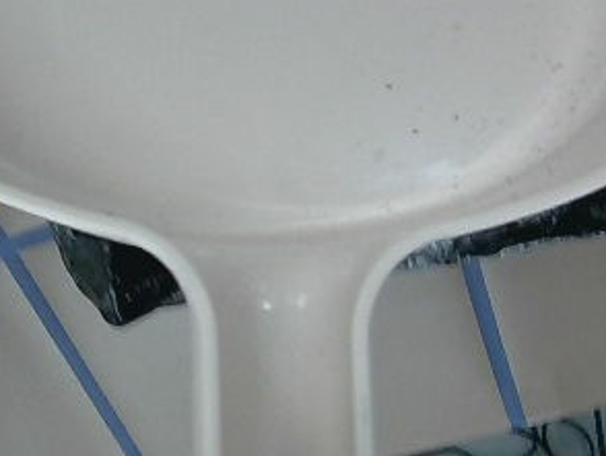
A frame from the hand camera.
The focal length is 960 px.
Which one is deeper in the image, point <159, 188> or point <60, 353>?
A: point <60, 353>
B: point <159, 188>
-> A
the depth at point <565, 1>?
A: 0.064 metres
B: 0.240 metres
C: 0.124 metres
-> B
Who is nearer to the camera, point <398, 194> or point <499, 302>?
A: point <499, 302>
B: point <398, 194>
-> B
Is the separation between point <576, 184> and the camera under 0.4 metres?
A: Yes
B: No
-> A
